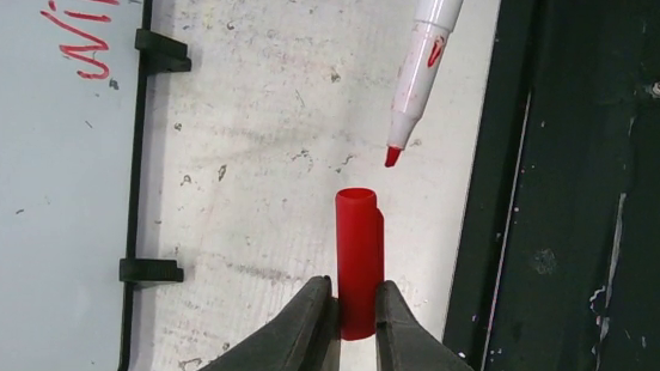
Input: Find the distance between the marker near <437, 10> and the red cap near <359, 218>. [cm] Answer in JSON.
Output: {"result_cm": 5.3}
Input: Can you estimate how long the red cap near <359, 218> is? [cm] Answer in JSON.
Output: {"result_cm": 4.2}
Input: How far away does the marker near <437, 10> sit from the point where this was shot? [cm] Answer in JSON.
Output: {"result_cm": 11.5}
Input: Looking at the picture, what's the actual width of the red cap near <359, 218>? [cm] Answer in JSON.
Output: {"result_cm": 1.2}
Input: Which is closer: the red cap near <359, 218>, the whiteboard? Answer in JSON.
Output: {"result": "red cap"}
